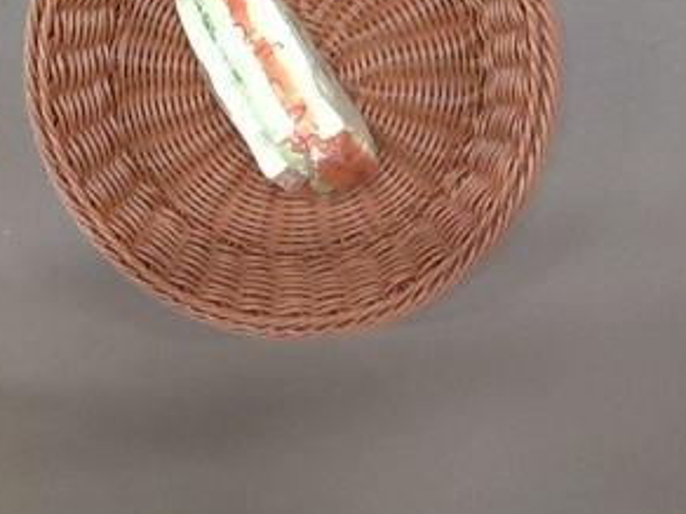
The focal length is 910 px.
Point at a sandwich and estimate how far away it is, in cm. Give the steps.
Position in the image: (271, 69)
Opposite edges: (224, 103), (313, 46)
Size in pixels = √((313 - 224)² + (103 - 46)²) = 106 px
Physical size ≈ 5.3 cm
Depth = focal length · physical size / size in pixels = 910 · 5.3 / 106 = 45.5 cm
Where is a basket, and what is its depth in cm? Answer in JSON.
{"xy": [130, 158], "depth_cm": 55.4}
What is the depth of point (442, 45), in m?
0.53
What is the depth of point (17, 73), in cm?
55.2
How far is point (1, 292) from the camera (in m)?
0.60
